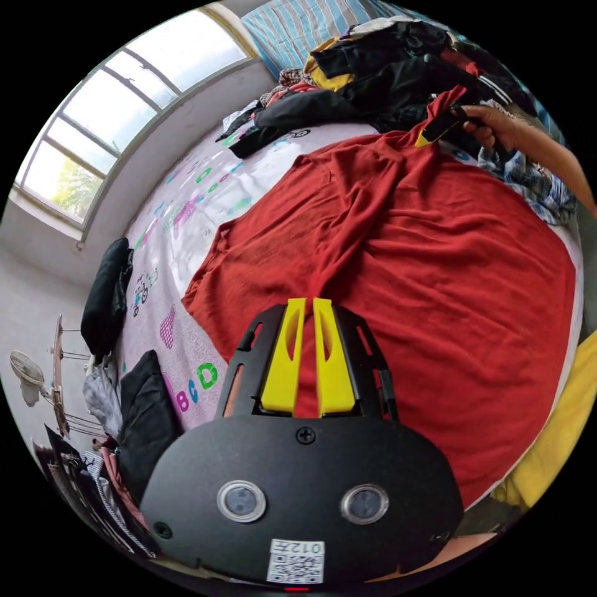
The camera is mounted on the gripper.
Looking at this photo, what's the depth of the point at 145,260, in centimeters?
Answer:
65.9
Need depth of the point at 382,266 from the camera. [centimeters]
Answer:
23.6
If I'm looking through this camera, how far away is the point at 191,372, in centimeters?
Answer:
31.5
Of the point at 154,311 and the point at 409,411, which lies nearer to the camera?
Answer:
point at 409,411
For the point at 397,268 and the point at 222,323, which is farther from the camera?
Answer:
point at 222,323
Between the point at 191,372 and the point at 222,323, what's the distance, in centimeters?
Answer:
13.8
